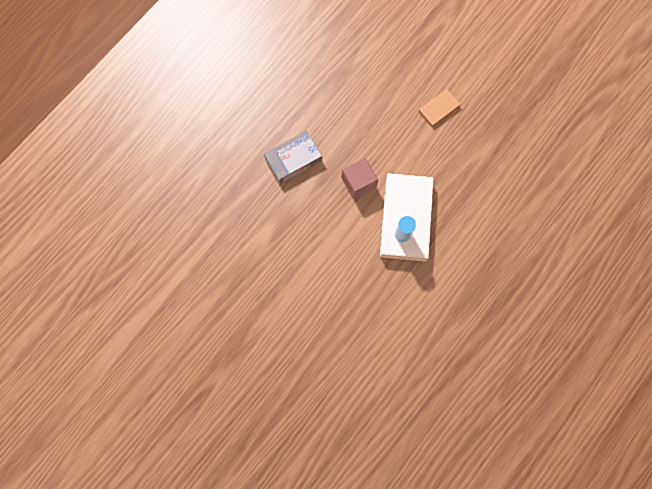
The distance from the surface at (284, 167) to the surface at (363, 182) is 11.0 cm.
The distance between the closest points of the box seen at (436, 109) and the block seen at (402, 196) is 8.0 cm.
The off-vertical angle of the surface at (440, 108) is 90°.
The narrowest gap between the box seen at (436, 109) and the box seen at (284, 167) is 15.3 cm.
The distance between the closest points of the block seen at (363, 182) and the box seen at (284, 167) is 3.6 cm.
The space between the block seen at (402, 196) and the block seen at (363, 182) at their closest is 1.2 cm.
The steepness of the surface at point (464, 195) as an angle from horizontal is 0°.
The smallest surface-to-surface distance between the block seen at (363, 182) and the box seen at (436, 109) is 11.0 cm.
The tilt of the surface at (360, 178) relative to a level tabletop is 0°.
